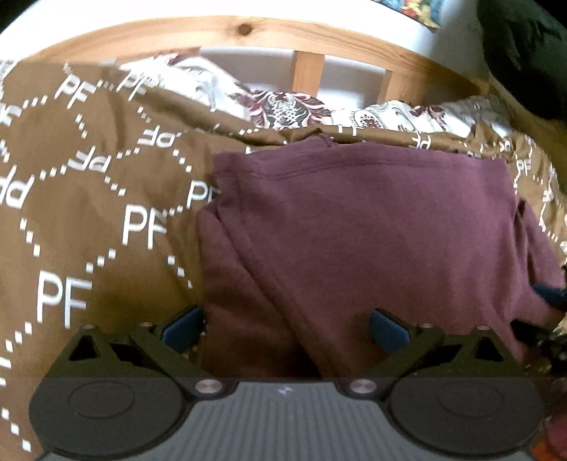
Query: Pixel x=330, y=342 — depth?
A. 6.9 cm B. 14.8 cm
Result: B
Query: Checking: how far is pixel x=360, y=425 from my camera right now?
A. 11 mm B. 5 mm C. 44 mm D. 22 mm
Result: C
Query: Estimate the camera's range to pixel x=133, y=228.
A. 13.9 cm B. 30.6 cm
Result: A
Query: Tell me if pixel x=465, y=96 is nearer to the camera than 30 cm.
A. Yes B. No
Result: B
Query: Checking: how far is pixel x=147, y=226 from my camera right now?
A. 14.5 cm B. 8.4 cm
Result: A
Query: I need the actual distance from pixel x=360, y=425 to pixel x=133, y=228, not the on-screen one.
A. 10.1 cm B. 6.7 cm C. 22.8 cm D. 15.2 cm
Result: D
